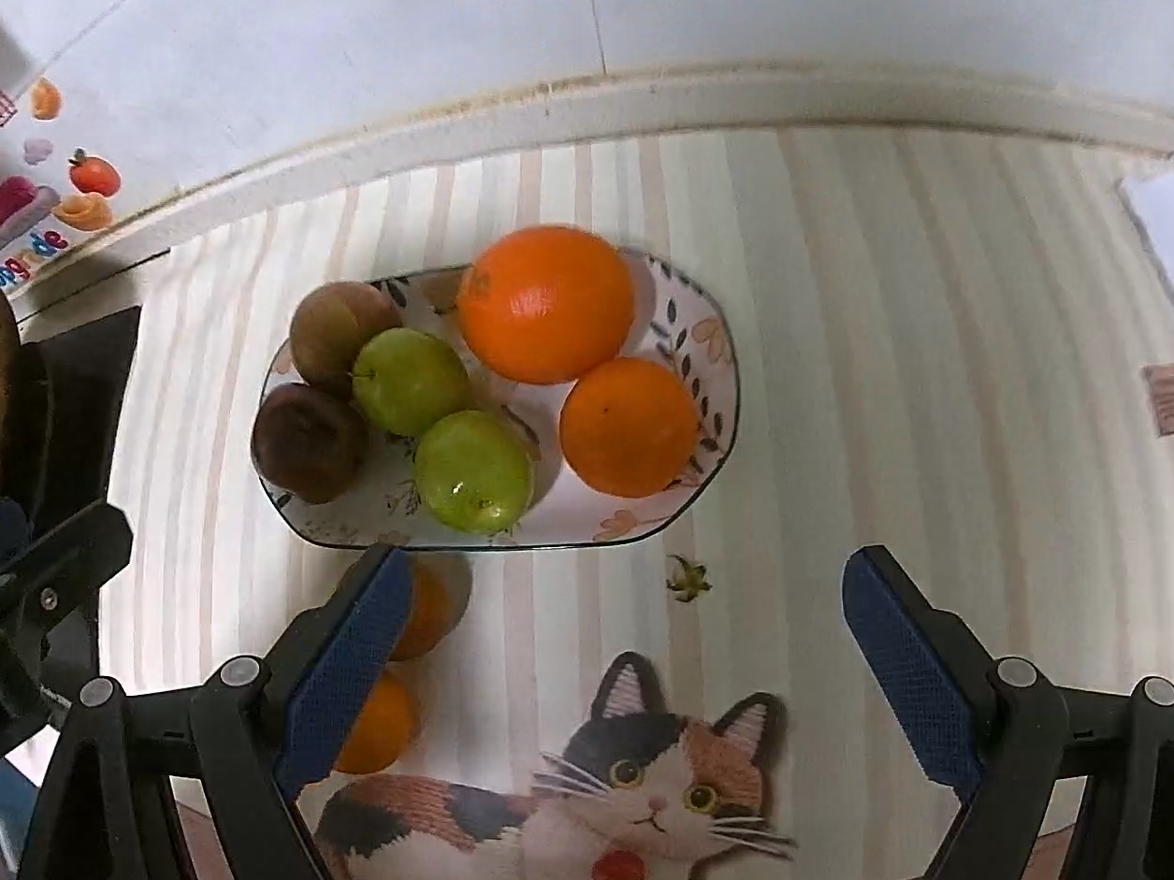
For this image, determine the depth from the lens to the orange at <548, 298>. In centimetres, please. 24.6
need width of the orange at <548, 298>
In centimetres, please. 8.2
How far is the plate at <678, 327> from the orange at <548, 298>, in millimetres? 82
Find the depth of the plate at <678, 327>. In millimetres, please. 301
